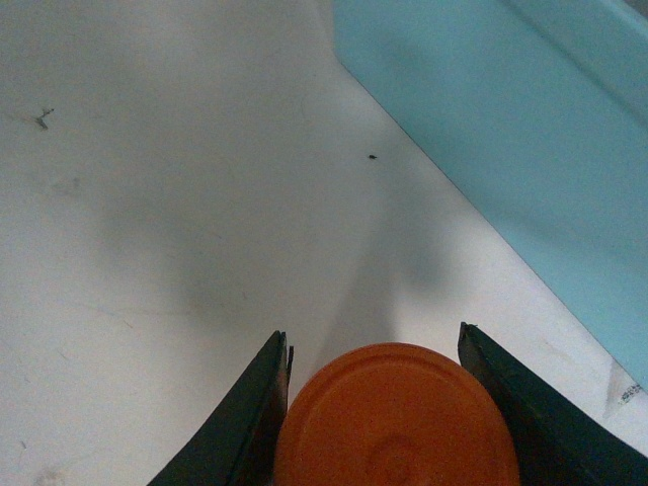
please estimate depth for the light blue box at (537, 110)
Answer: 4.7 inches
